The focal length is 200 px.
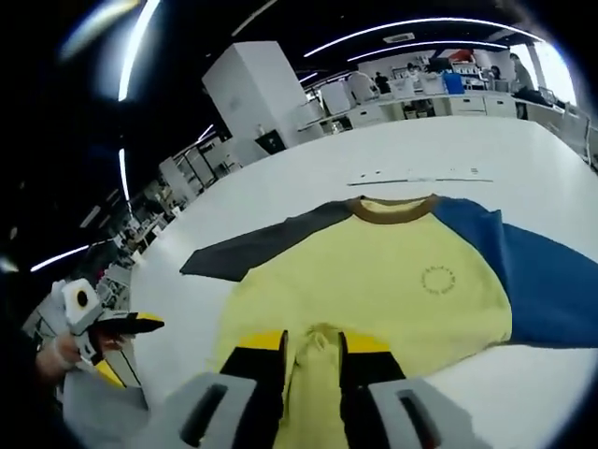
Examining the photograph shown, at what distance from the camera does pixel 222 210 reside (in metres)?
0.668

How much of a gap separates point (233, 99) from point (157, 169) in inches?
150.46

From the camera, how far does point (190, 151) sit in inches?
181.30

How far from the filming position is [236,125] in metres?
2.738

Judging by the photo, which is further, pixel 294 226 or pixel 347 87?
pixel 347 87

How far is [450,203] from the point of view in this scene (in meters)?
0.206

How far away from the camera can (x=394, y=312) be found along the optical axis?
0.154 meters

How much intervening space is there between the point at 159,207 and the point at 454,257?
6.225 m

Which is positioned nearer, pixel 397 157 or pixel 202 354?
pixel 202 354

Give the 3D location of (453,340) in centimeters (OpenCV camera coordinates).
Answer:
(11.2, 8.0, 10.6)

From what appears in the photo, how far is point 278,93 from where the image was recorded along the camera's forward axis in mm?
2408

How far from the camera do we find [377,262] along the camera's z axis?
0.677 ft

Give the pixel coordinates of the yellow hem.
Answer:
(316,350)

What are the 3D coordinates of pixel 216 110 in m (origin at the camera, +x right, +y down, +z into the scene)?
(-1.664, -2.273, 2.700)

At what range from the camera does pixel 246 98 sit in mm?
2329

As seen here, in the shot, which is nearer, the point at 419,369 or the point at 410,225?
the point at 419,369

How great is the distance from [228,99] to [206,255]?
10.652ft

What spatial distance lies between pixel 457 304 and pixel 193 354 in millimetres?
328
